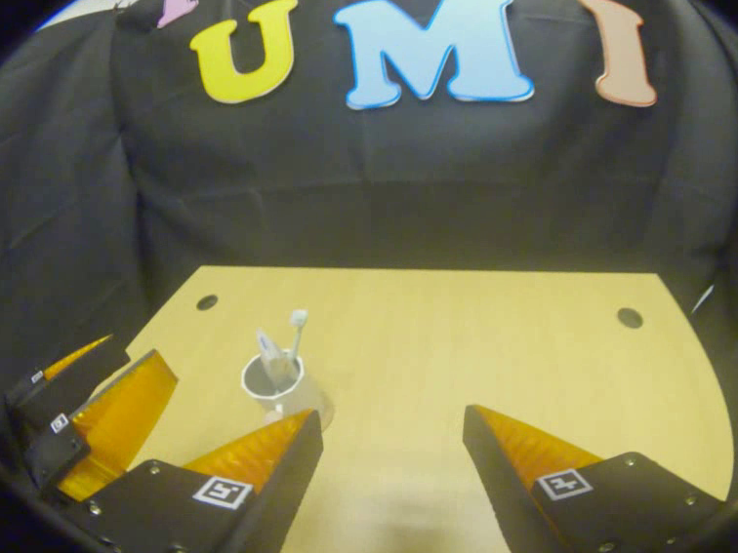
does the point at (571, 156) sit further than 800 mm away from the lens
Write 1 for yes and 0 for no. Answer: 0
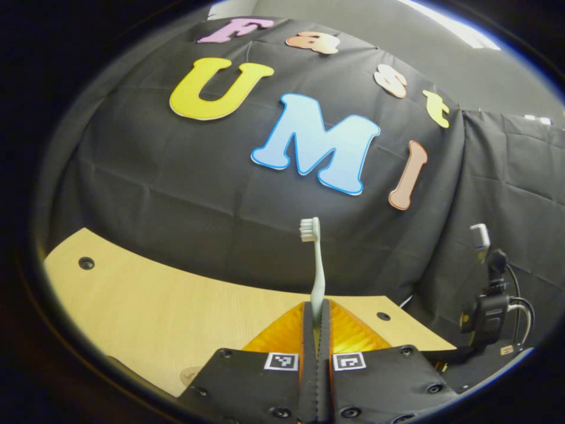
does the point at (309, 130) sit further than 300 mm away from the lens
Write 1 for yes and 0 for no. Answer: 1
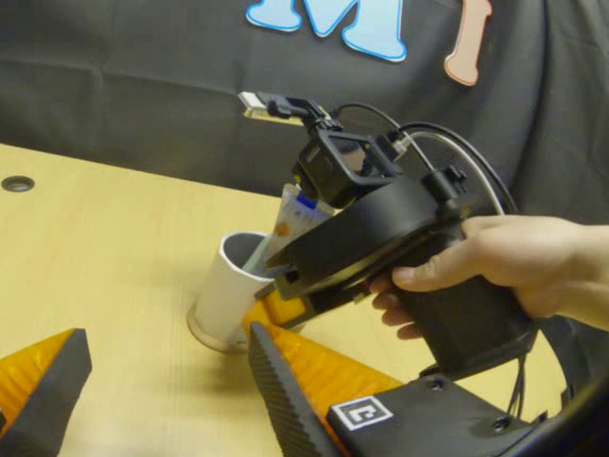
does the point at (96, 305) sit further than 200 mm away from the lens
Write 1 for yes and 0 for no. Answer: 1
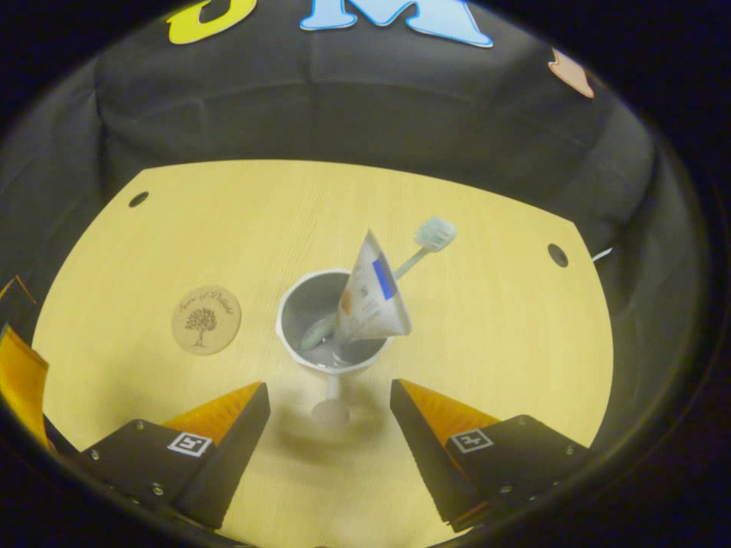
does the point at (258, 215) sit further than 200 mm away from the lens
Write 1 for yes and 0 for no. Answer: 1
